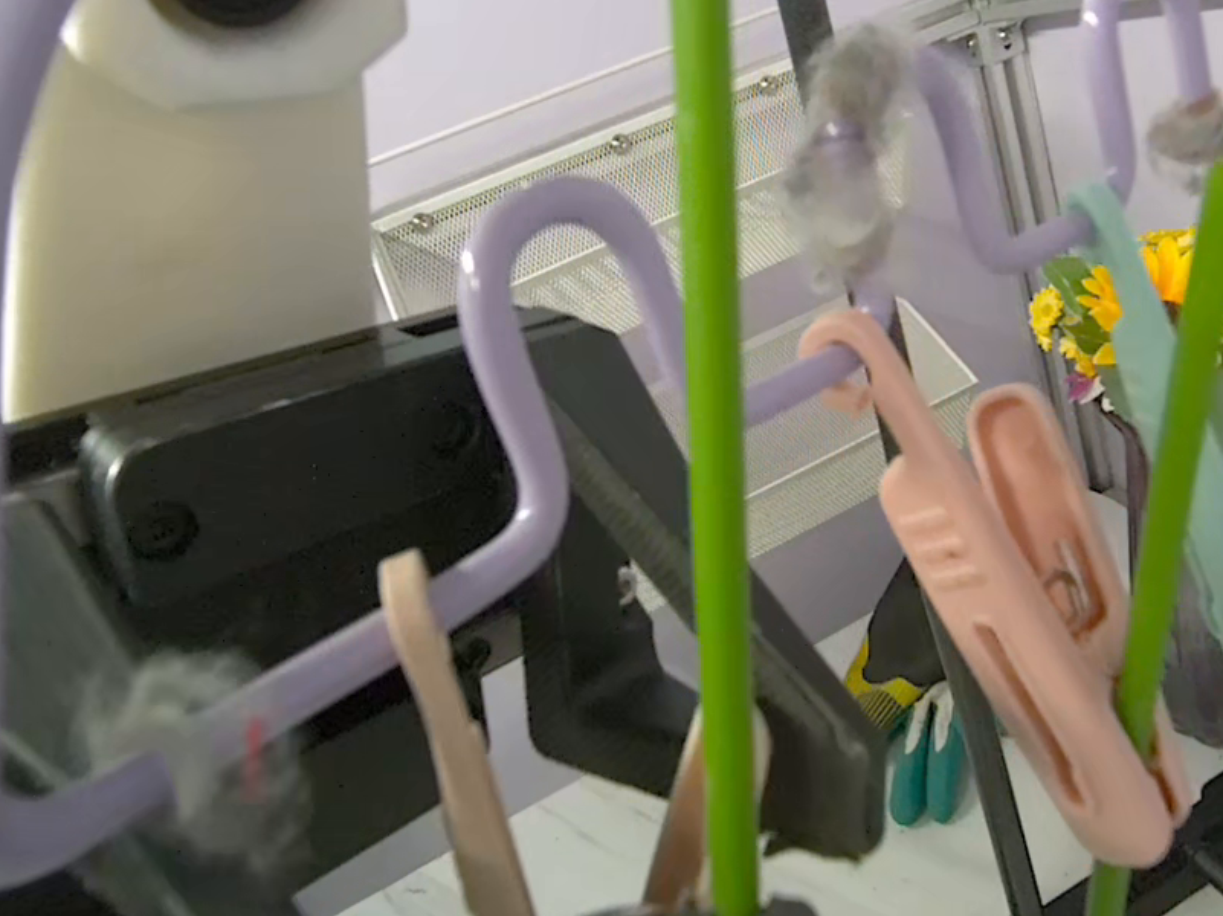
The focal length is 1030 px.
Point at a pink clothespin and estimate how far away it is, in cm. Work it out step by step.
Location: (999, 536)
Edge pixels: (939, 614), (1100, 533)
Apparent size = sqrt((1100 - 939)**2 + (614 - 533)**2) = 180 px
Real size ~ 2.3 cm
Depth = focal length * real size / apparent size = 1030 * 2.3 / 180 = 13.2 cm
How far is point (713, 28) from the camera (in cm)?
7.1
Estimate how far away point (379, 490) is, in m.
0.144
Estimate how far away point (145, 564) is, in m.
0.124
